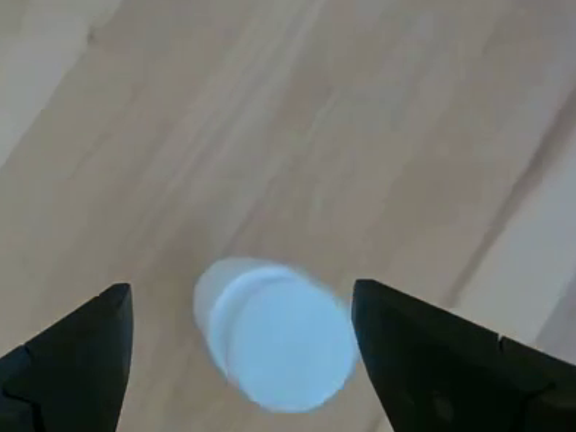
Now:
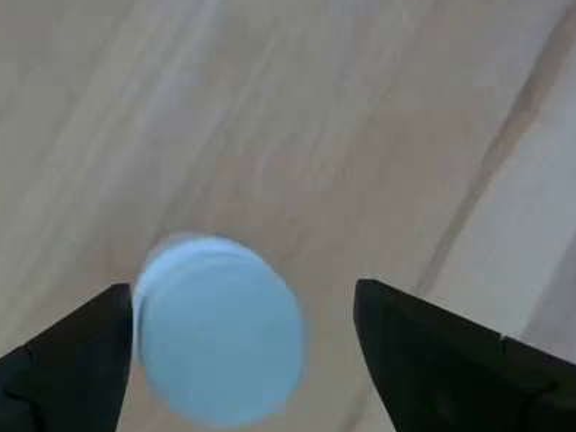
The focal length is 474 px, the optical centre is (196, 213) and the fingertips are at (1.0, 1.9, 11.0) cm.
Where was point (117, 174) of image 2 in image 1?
[200, 193]
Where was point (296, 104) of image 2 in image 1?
[351, 147]
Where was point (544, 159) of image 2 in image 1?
[551, 212]
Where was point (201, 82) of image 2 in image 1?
[276, 120]
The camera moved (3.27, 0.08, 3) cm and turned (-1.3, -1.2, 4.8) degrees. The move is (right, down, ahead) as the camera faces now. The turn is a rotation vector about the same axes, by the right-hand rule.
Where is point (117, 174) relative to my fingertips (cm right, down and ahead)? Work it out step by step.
Same point in image 1: (200, 193)
Lens distortion: small
Corrected for the turn = (200, 193) rotated by (1.3, 1.2, -4.8) degrees = (208, 182)
Parallax in x = 208 - 117 = 91 px
Pixels from centre = 208 - 196 = 12 px
Depth = (focal length × move right - pixels from centre × move ahead) / parallax = (474 × 3.27 - 12 × 3) / 91 = (1549.98 - 36) / 91 = 1513.98 / 91 = 16.6 cm
Right of the camera = (x - centre x) × depth / focal length = (117 - 196) × 16.6 / 474 = -2.8 cm
Down from the camera = (y - centre y) × depth / focal length = (174 - 213) × 16.6 / 474 = -1.4 cm
Offset = (right, down, depth) - fingertips = (-2.8, -1.4, 16.6) - (1.0, 1.9, 11.0) = (-3.8, -3.3, 5.6) cm
Would the fingertips close on that exact spot? no
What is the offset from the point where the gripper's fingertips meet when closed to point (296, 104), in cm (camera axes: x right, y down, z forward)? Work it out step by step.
Same point in image 1: (351, 147)
Lens distortion: small
Corrected for the turn = (351, 147) rotated by (1.3, 1.2, -4.8) degrees = (356, 122)
Parallax in x = 356 - 296 = 60 px
Pixels from centre = 356 - 196 = 160 px
Depth = (focal length × move right - pixels from centre × move ahead) / parallax = (474 × 3.27 - 160 × 3) / 60 = (1549.98 - 480) / 60 = 1069.98 / 60 = 17.8 cm
Right of the camera = (x - centre x) × depth / focal length = (296 - 196) × 17.8 / 474 = 3.8 cm
Down from the camera = (y - centre y) × depth / focal length = (104 - 213) × 17.8 / 474 = -4.1 cm
Offset = (right, down, depth) - fingertips = (3.8, -4.1, 17.8) - (1.0, 1.9, 11.0) = (2.8, -6.0, 6.8) cm
Would the fingertips close on that exact spot? no
